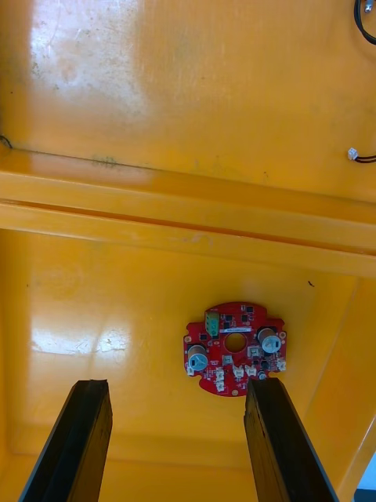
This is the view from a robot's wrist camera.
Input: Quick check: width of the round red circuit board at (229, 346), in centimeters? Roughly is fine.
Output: Around 9 cm.
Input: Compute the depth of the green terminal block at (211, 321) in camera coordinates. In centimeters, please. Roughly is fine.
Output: Around 26 cm.
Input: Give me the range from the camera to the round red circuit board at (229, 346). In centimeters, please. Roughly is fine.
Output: Around 28 cm.
